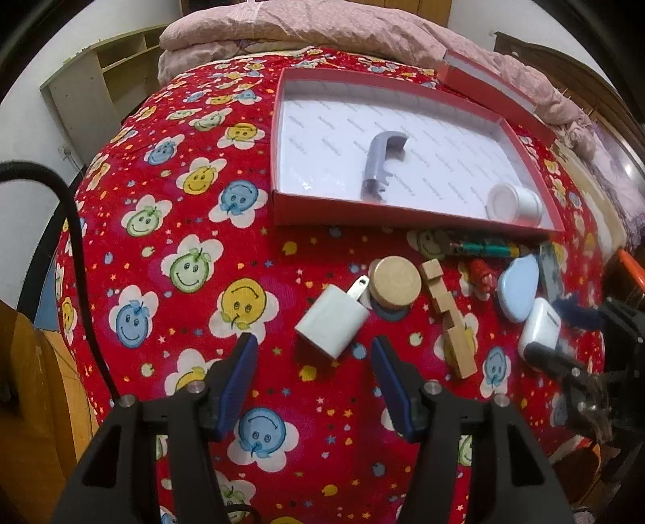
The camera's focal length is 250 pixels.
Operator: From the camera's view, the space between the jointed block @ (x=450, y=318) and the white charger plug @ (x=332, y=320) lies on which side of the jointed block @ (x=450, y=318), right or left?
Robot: Left
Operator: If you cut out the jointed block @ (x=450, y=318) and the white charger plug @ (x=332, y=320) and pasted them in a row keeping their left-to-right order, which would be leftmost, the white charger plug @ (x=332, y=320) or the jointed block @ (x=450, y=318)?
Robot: The white charger plug
